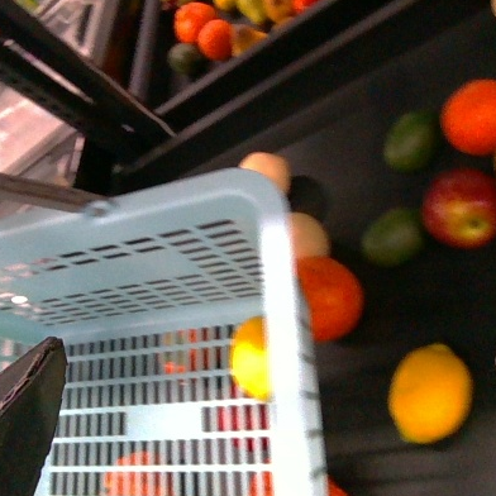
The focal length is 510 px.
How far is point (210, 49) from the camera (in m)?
1.014
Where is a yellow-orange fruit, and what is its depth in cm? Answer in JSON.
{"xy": [432, 391], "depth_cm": 45.0}
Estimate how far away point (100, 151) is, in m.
0.970
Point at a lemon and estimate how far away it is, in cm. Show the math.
Pixel: (252, 357)
Edges: (246, 322), (251, 396)
Size in pixels = √((251 - 246)² + (396 - 322)²) = 74 px
Real size ≈ 6.7 cm
Distance from the camera = focal length · real size / size in pixels = 510 · 6.7 / 74 = 46.2 cm
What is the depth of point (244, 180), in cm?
31.1
